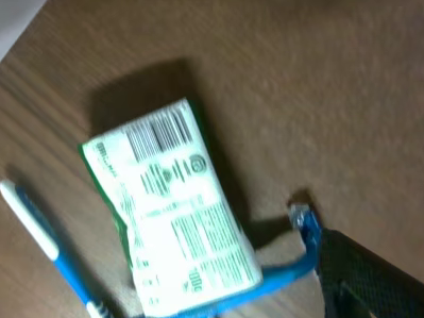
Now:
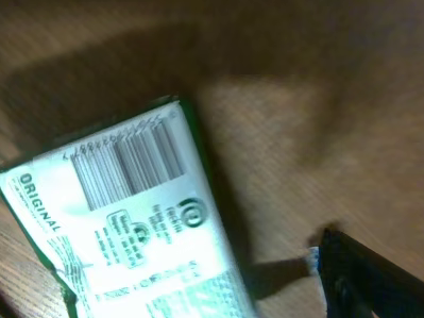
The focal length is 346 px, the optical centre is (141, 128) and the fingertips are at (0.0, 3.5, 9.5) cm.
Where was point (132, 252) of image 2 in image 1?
[161, 187]
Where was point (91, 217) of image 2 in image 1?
[138, 166]
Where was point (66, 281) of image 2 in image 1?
[121, 214]
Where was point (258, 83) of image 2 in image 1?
[241, 92]
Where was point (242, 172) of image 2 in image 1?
[235, 153]
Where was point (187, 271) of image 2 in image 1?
[195, 201]
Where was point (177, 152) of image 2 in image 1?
[187, 128]
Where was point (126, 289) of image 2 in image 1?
[159, 211]
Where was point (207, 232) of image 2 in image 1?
[207, 176]
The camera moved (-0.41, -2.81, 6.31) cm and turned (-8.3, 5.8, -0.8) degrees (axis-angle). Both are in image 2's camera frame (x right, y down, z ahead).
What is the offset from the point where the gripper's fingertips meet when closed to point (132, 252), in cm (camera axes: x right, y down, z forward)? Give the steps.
In image 1: (161, 187)
Lens distortion: small
With the camera's turn undone = (161, 187) rotated by (8.3, -5.8, 0.8) degrees = (125, 136)
Disparity in y = 136 - 252 = -116 px
Pixels from centre = 136 - 128 = 8 px
Depth = (focal length * move down - pixels from centre * move ahead) / disparity = (346 * (-2.81) - 8 * 6.31) / (-116) = (-972.26 - 50.48) / (-116) = -1022.74 / (-116) = 8.8 cm
Right of the camera = (x - centre x) * depth / focal length = (132 - 141) * 8.8 / 346 = -0.2 cm
Down from the camera = (y - centre y) * depth / focal length = (252 - 128) * 8.8 / 346 = 3.2 cm
From the fingertips = (right, down, depth) - fingertips = (-0.2, 3.2, 8.8) - (0.0, 3.5, 9.5) = (-0.2, -0.3, -0.7) cm
Between the fingers? yes
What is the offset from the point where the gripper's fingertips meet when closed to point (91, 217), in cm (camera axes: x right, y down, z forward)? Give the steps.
In image 1: (138, 166)
Lens distortion: small
With the camera's turn undone = (138, 166) rotated by (8.3, -5.8, 0.8) degrees = (103, 115)
Disparity in y = 115 - 217 = -102 px
Pixels from centre = 115 - 128 = -13 px
Depth = (focal length * move down - pixels from centre * move ahead) / disparity = (346 * (-2.81) - (-13) * 6.31) / (-102) = (-972.26 - (-82.03)) / (-102) = -890.23 / (-102) = 8.7 cm
Right of the camera = (x - centre x) * depth / focal length = (91 - 141) * 8.7 / 346 = -1.3 cm
Down from the camera = (y - centre y) * depth / focal length = (217 - 128) * 8.7 / 346 = 2.2 cm
From the fingertips = (right, down, depth) - fingertips = (-1.3, 2.2, 8.7) - (0.0, 3.5, 9.5) = (-1.3, -1.3, -0.8) cm
Between the fingers? maybe
